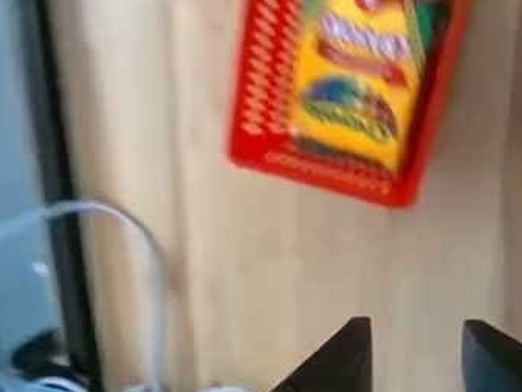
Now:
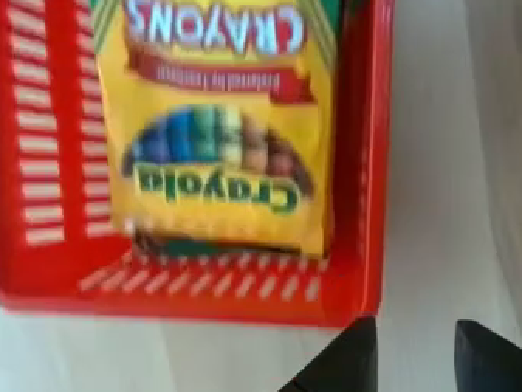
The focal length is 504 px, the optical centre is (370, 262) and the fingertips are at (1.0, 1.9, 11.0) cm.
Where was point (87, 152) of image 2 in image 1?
[281, 87]
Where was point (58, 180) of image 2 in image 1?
[263, 98]
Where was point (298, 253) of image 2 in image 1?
[381, 166]
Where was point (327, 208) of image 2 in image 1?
[403, 146]
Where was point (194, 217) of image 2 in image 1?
[330, 134]
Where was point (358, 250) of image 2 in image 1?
[415, 172]
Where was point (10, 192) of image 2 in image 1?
[241, 100]
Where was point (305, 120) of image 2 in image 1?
[401, 96]
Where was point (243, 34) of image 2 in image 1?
[377, 44]
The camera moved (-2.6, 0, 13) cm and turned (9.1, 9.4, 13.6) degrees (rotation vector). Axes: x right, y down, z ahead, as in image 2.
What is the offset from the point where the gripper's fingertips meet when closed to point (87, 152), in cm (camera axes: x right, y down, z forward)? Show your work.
In image 1: (281, 87)
Lens distortion: small
With the camera's turn undone = (281, 87) rotated by (-9.1, -9.4, -13.6) degrees = (168, 201)
Shift in x = 168 − 87 = 81 px
Pixels from centre = 168 − 370 = -202 px
Depth = (focal length × move right − pixels from centre × move ahead) ÷ shift = (504 × (-2.6) − (-202) × 13) ÷ 81 = (-1310.4 − (-2626)) ÷ 81 = 1315.6 ÷ 81 = 16.2 cm
Right of the camera ≈ -9.2 cm
Down from the camera ≈ -3.6 cm
Offset = (right, down, depth) − fingertips = (-9.2, -3.6, 16.2) − (1.0, 1.9, 11.0) = (-10.2, -5.5, 5.2) cm
Is that point where the fingertips would close? no
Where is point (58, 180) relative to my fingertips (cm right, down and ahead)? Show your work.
In image 1: (263, 98)
Lens distortion: small
With the camera's turn undone = (263, 98) rotated by (-9.1, -9.4, -13.6) degrees = (151, 216)
Shift in x = 151 − 58 = 93 px
Pixels from centre = 151 − 370 = -219 px
Depth = (focal length × move right − pixels from centre × move ahead) ÷ shift = (504 × (-2.6) − (-219) × 13) ÷ 93 = (-1310.4 − (-2847)) ÷ 93 = 1536.6 ÷ 93 = 16.5 cm
Right of the camera = (x − centre x) × depth ÷ focal length = (58 − 370) × 16.5 ÷ 504 = -10.2 cm
Down from the camera = (y − centre y) × depth ÷ focal length = (180 − 262) × 16.5 ÷ 504 = -2.7 cm
Offset = (right, down, depth) − fingertips = (-10.2, -2.7, 16.5) − (1.0, 1.9, 11.0) = (-11.2, -4.6, 5.5) cm
Is that point where the fingertips would close? no
